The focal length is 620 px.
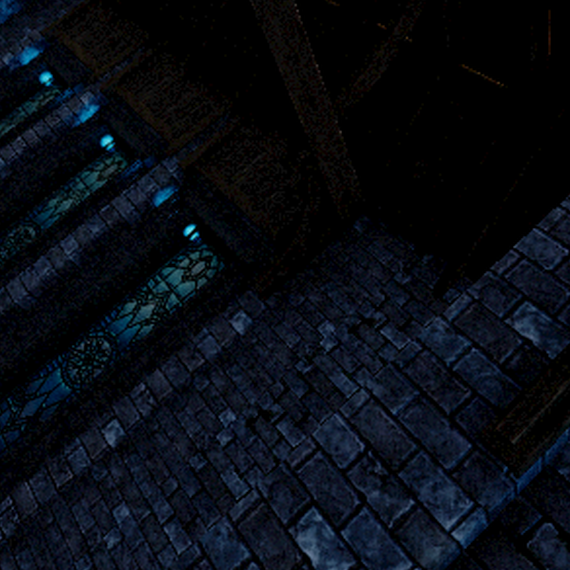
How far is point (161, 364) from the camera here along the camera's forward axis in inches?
318

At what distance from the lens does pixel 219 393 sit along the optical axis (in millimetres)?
7353

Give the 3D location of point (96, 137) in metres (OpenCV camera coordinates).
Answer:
(-3.28, -2.61, 10.90)

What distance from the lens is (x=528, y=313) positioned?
3188 millimetres

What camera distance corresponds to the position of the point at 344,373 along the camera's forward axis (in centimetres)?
697

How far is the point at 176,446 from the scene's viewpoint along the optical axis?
7.19 metres

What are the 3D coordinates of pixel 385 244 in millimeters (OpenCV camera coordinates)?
(1251, -511, 7644)

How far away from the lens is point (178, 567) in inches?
123

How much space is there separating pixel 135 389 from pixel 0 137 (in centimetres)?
666

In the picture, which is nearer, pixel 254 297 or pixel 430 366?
pixel 430 366

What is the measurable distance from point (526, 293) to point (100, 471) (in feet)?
18.7

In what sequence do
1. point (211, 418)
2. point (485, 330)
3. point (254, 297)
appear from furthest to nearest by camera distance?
point (254, 297), point (211, 418), point (485, 330)

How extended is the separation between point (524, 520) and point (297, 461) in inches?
43.6

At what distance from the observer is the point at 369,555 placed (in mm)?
2876

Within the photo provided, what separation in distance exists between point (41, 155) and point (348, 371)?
735 cm

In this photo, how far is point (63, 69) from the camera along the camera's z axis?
1215 centimetres

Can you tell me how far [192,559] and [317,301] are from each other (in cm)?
464

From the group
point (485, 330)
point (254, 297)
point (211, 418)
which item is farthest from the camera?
point (254, 297)

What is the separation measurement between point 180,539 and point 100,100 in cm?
787

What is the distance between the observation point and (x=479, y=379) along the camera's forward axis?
3.10 metres

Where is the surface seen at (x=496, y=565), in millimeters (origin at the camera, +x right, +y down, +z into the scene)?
(985, 1285, 2951)

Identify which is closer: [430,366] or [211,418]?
[430,366]
